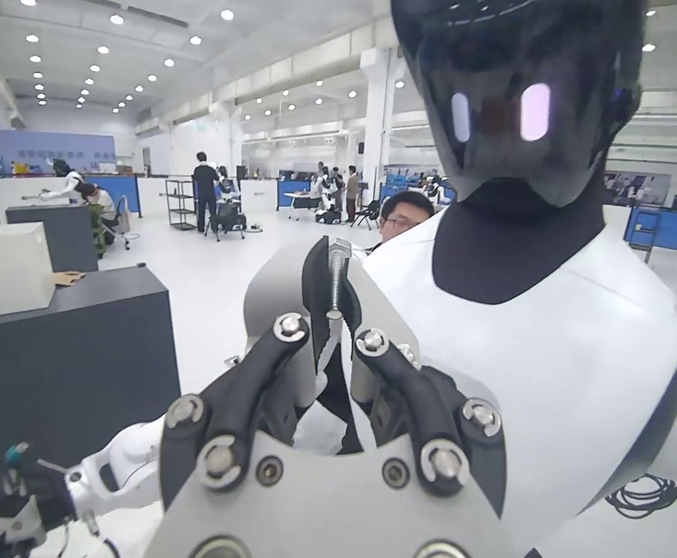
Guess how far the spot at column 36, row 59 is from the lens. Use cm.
545.9 cm

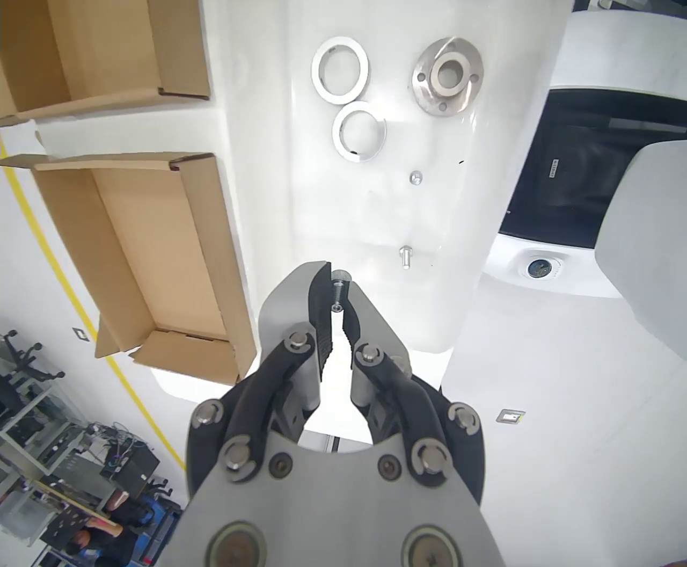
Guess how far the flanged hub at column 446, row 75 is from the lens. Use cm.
19.2 cm

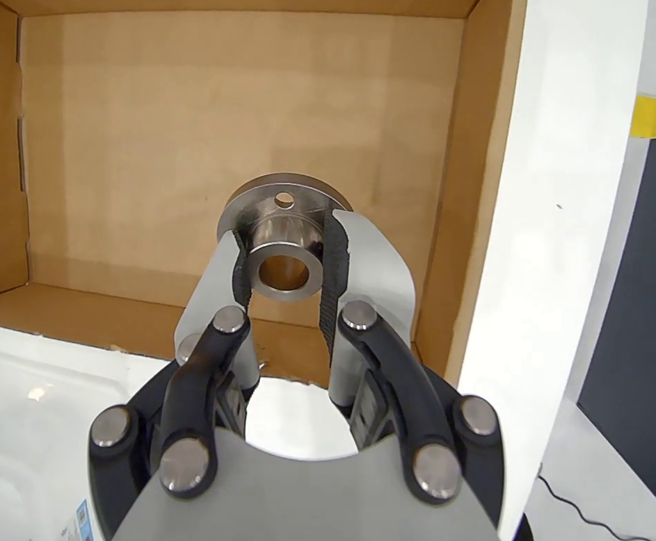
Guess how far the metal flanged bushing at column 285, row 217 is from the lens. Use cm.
12.3 cm

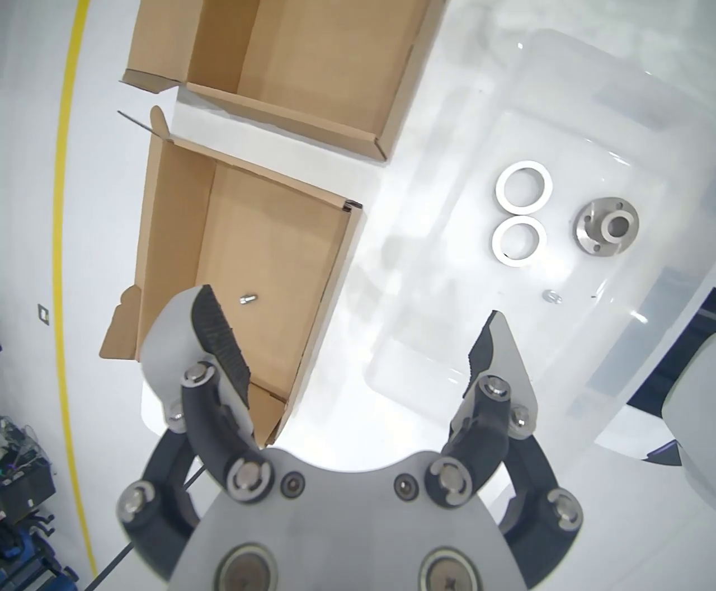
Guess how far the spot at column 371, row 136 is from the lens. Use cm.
22.0 cm

